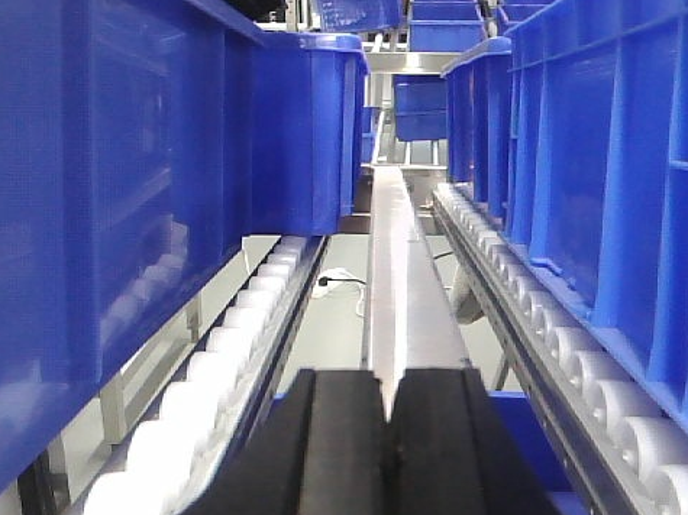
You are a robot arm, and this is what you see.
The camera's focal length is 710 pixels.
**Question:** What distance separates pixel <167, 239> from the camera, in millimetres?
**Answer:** ~375 mm

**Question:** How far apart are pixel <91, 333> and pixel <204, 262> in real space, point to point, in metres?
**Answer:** ~0.200 m

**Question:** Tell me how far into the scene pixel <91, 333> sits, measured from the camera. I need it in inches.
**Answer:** ~10.1 in

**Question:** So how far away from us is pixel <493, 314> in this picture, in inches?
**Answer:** ~21.2 in

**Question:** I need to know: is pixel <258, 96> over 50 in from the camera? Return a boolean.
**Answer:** False

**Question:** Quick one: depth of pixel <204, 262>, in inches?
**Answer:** ~17.9 in

